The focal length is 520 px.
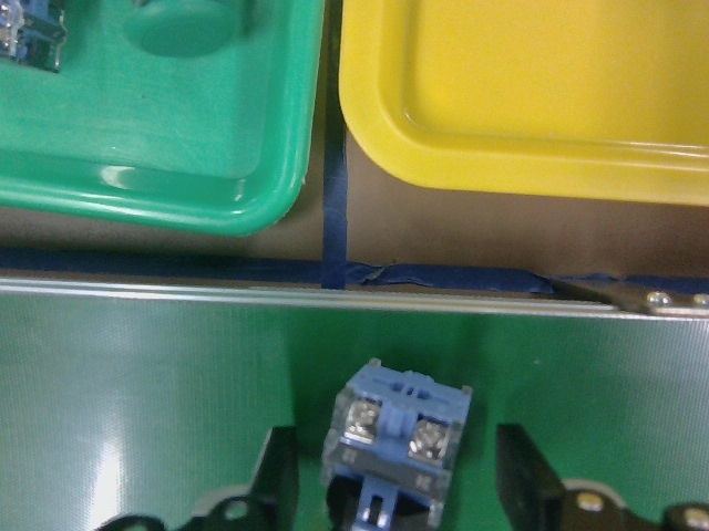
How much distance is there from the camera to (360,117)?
0.181 metres

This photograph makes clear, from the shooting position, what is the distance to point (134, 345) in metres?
0.152

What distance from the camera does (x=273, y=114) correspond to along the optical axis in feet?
0.642

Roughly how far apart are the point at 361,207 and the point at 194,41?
89mm

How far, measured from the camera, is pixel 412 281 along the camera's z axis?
0.712 ft

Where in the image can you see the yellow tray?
(533, 121)

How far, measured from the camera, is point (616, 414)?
0.154 m

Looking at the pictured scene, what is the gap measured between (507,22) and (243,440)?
0.183 m

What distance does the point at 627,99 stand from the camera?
207 millimetres

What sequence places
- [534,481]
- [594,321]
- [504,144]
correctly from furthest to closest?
[504,144], [594,321], [534,481]

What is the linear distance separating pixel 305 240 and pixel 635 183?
127 millimetres

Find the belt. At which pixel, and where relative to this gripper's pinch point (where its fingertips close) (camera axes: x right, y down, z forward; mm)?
(144, 375), offset (-75, -25, -7)

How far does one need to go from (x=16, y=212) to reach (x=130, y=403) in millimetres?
116

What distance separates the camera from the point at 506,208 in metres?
0.215

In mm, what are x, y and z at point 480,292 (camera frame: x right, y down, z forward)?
(52, 11, 217)

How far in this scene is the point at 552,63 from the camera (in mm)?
205

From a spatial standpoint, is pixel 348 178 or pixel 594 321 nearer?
pixel 594 321

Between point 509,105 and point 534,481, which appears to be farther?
point 509,105

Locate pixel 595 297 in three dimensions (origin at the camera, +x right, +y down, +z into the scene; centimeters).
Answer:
(8.3, 1.1, 17.9)
